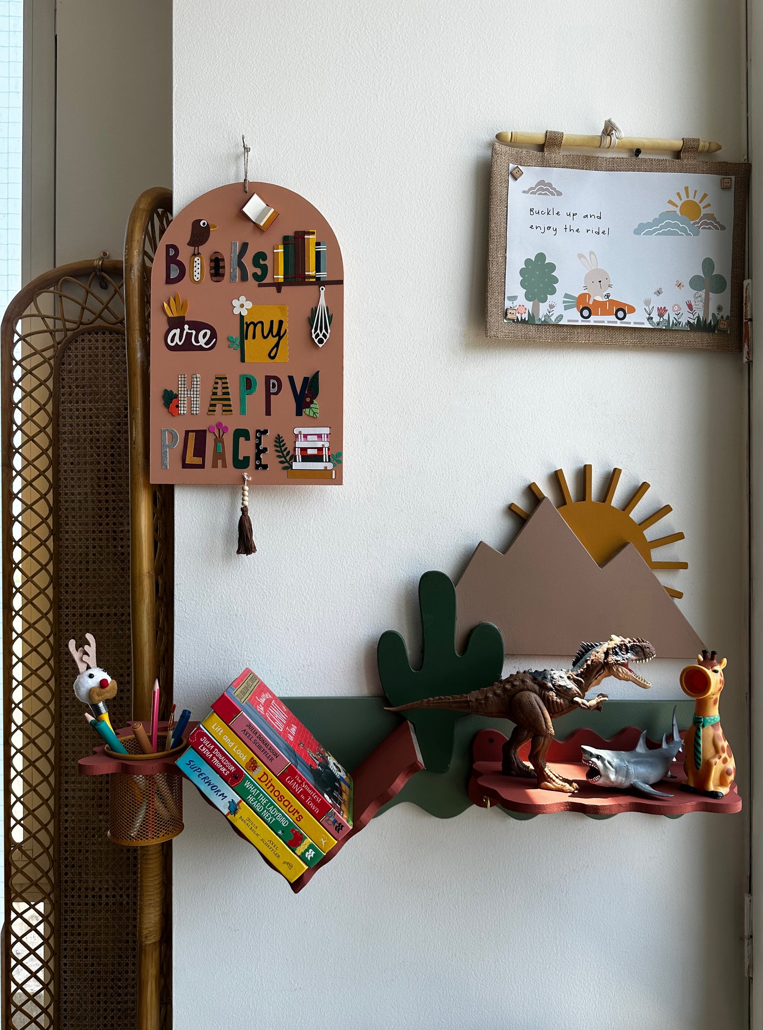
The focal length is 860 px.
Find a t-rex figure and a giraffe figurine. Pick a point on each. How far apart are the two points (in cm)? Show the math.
T-rex figure: pixel (546, 701), depth ≈ 105.0 cm
Giraffe figurine: pixel (707, 729), depth ≈ 104.5 cm
Offset across the image ≈ 19.8 cm
Depth offset = 105.0 - 104.5 = 0.5 cm
Distance = sqrt(offset across the image^2 + depth offset^2) = sqrt(19.8^2 + 0.5^2) = 19.8 cm
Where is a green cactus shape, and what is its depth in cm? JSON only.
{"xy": [438, 668], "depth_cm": 113.0}
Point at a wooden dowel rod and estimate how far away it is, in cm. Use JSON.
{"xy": [603, 146], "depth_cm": 115.7}
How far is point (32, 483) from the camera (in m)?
1.28
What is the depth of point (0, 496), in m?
1.26
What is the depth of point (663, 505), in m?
1.19
